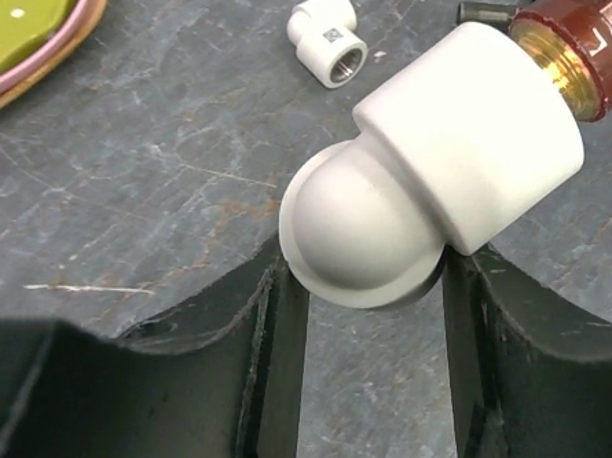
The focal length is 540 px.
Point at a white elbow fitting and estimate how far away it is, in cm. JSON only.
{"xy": [468, 139], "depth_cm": 9.2}
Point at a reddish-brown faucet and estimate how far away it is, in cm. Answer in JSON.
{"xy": [590, 33], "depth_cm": 9.8}
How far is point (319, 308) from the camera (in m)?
0.294
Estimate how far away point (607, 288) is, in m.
0.312
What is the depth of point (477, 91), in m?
0.093
